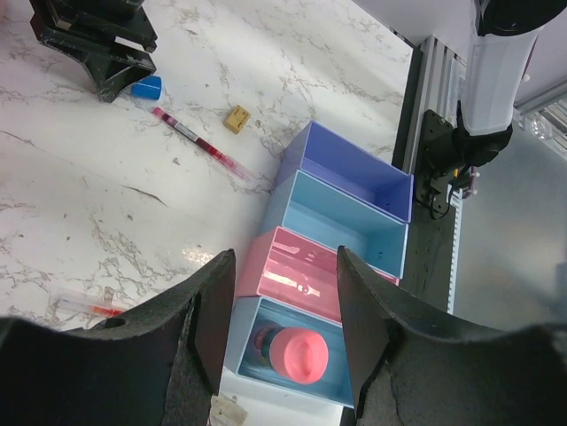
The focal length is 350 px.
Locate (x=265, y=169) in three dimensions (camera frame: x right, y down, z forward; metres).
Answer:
(-0.031, -0.060, 0.461)

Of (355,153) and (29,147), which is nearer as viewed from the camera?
(29,147)

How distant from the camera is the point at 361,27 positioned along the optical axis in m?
0.636

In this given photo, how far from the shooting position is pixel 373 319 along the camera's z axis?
0.086 meters

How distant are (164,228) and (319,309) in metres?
0.211

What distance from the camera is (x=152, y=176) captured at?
15.41 inches

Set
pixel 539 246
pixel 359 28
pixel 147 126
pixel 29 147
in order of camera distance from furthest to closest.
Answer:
1. pixel 539 246
2. pixel 359 28
3. pixel 147 126
4. pixel 29 147

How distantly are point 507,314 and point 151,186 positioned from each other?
615 millimetres

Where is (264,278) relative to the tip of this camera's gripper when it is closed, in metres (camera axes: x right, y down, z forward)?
(-0.027, 0.058, 0.266)

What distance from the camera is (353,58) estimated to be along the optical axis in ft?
1.979

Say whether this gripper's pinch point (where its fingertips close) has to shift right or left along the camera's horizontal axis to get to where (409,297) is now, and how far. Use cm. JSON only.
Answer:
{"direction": "right", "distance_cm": 3.4}

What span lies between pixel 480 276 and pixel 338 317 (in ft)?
1.014

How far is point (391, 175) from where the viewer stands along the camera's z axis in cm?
48.4

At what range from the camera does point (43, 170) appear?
0.344 meters

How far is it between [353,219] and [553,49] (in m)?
0.597

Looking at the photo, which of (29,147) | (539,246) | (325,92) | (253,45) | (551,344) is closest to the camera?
(551,344)

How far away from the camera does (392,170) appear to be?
18.72 inches

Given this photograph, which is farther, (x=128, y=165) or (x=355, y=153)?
(x=355, y=153)

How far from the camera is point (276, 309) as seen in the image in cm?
39.4

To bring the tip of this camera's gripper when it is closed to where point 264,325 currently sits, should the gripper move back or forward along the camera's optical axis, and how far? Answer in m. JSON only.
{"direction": "forward", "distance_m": 0.202}

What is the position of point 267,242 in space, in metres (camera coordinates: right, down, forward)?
(-0.022, 0.030, 0.367)

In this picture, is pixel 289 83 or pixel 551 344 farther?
pixel 289 83

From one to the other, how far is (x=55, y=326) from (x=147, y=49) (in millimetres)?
270

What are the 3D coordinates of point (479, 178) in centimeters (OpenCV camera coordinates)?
(37.4, -6.9, 67.6)

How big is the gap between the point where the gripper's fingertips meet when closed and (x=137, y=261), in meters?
0.264

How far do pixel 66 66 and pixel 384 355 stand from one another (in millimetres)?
449

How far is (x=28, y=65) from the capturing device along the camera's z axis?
36.3 centimetres
